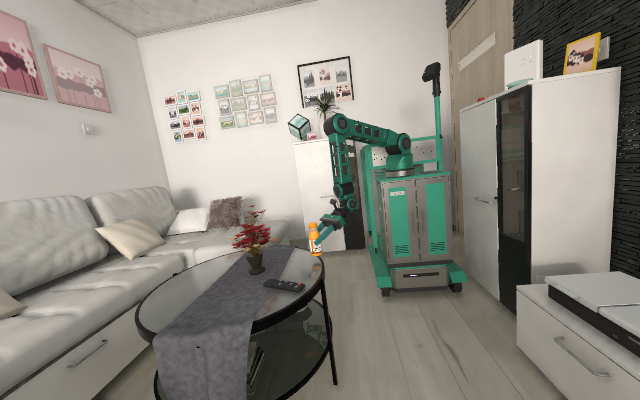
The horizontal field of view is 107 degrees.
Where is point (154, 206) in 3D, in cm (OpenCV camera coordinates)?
(-144.4, 5.7, 209.5)

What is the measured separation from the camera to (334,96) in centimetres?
253.1

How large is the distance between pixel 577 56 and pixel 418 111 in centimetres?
150.2

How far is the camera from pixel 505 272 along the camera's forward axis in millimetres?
1272

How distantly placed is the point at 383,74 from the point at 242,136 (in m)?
1.646

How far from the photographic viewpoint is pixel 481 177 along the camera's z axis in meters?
1.399

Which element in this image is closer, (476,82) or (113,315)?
(113,315)

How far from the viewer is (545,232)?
1.072 meters

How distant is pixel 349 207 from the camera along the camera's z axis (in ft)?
3.941

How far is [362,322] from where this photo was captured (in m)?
1.361

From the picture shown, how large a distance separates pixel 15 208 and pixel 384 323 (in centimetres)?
206.5

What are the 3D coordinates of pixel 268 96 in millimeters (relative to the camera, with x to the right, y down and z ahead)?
(-556, -1117, 2592)

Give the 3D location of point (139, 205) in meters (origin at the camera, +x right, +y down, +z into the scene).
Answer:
(-1.470, 0.045, 1.956)

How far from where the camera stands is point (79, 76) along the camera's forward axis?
1988 mm

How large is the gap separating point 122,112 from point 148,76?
62.3 centimetres

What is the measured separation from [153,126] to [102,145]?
2.310 ft

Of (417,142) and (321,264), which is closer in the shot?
(321,264)

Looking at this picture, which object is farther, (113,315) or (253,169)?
(253,169)

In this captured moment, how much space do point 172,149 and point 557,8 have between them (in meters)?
3.350

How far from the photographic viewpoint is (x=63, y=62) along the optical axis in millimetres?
1882

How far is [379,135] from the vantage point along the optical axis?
1.320 meters

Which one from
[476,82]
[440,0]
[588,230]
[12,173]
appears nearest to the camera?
[588,230]

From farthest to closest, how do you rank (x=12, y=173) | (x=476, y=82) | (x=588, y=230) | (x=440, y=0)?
(x=440, y=0) > (x=476, y=82) > (x=12, y=173) > (x=588, y=230)
